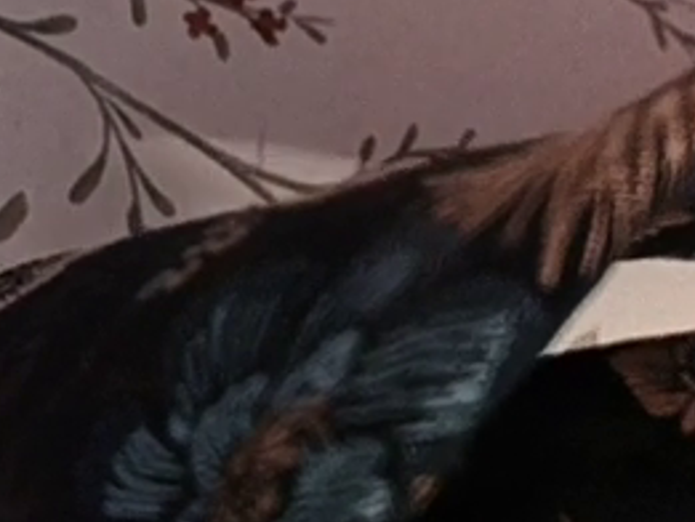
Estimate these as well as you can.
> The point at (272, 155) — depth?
Approximately 118 millimetres
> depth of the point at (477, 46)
Approximately 117 millimetres
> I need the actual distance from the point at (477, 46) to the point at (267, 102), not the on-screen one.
Approximately 29 millimetres
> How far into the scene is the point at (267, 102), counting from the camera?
Approximately 116 millimetres
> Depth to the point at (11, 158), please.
Approximately 114 millimetres
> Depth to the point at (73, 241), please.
Approximately 118 millimetres
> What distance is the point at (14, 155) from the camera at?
Approximately 114 millimetres
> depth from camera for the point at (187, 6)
Approximately 111 millimetres
